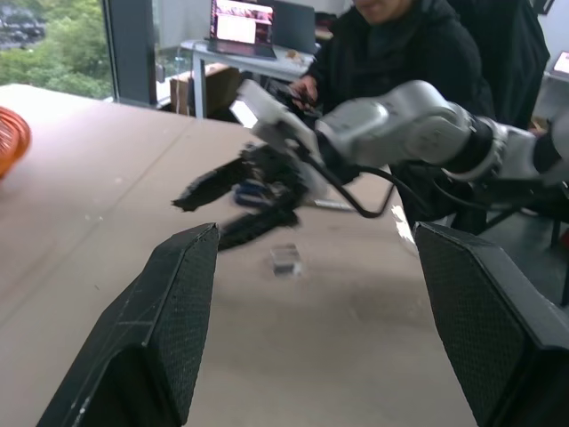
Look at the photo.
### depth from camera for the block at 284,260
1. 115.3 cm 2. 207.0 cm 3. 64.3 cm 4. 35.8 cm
4

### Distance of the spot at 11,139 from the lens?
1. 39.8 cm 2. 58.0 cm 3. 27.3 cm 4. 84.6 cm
1

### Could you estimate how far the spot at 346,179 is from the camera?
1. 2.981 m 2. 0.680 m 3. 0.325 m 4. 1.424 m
3

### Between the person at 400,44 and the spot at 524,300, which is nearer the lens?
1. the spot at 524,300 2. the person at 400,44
1

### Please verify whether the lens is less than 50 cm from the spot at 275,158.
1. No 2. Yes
2

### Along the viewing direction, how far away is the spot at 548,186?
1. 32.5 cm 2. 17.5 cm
1

